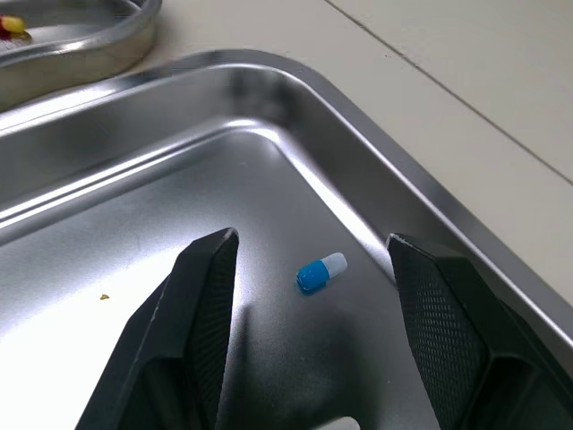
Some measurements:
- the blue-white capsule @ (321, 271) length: 0.021 meters
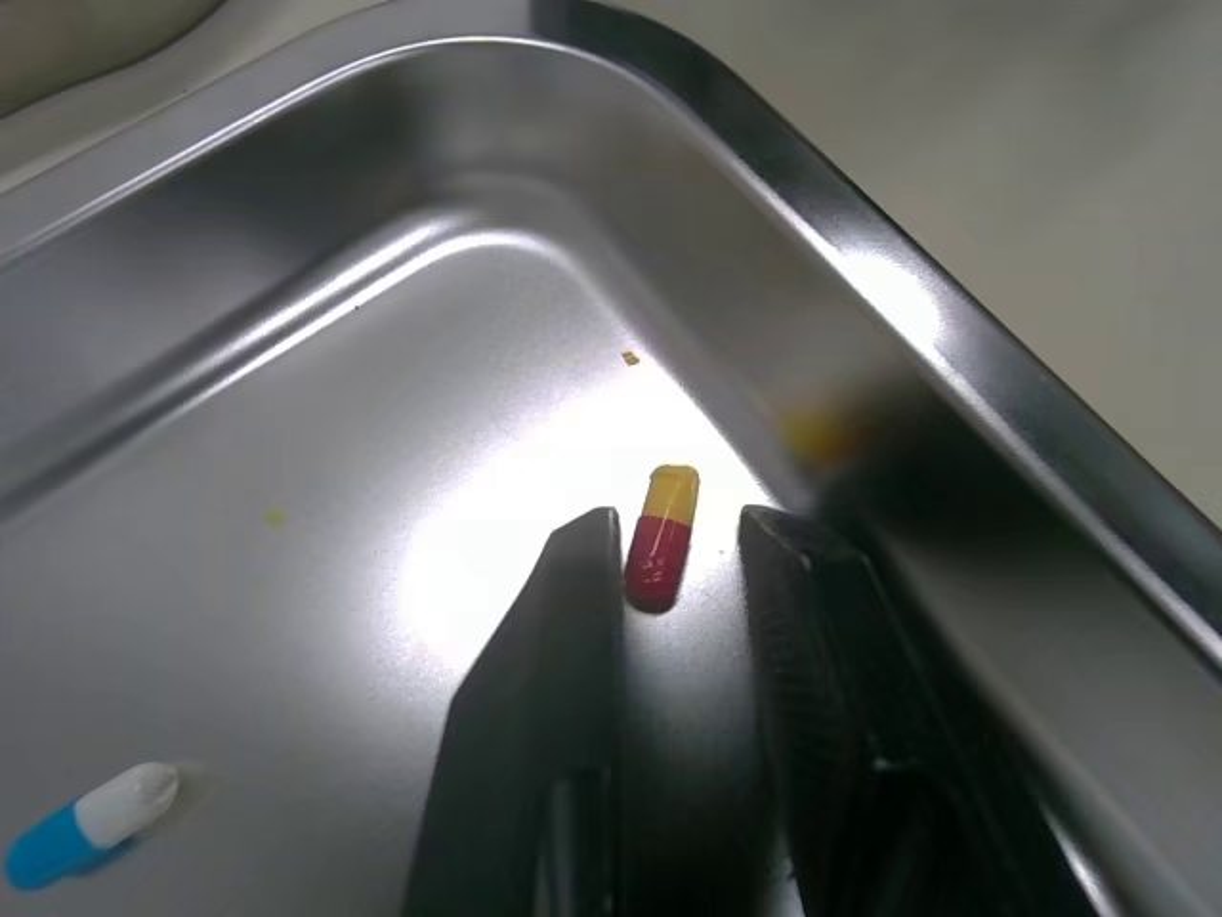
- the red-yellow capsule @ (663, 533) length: 0.020 meters
